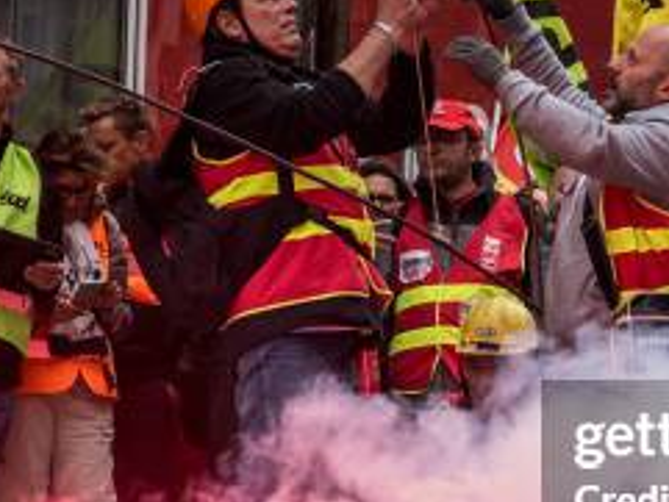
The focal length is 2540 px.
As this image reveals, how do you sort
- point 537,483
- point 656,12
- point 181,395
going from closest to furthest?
point 537,483, point 181,395, point 656,12

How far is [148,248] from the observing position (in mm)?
6555

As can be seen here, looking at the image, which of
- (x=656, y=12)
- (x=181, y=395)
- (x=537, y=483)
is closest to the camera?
(x=537, y=483)

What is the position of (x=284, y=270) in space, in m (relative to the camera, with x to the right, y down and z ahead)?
(-0.12, 0.05, 6.16)

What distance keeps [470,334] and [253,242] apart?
653mm

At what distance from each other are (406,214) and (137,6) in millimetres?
3993

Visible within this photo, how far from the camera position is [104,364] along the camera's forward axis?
745cm

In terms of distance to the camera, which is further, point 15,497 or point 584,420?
point 15,497

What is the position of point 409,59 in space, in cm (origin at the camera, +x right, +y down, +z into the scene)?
(19, -50, 659)

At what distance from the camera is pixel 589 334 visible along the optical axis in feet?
20.4

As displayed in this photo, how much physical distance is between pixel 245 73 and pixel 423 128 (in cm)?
54

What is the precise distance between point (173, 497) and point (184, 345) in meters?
1.04

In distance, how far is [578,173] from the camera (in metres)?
6.40

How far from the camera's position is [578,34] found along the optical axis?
1463 centimetres

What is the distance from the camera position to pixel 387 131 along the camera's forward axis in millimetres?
6584

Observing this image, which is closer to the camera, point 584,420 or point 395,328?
point 584,420

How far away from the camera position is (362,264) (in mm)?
6277

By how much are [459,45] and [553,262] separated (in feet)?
2.21

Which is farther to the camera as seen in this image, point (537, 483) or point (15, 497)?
point (15, 497)

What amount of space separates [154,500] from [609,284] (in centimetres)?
204

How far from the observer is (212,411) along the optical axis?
20.7 ft

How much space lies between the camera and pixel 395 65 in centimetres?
659

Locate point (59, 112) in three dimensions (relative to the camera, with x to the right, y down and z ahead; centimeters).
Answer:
(-124, -63, 1152)
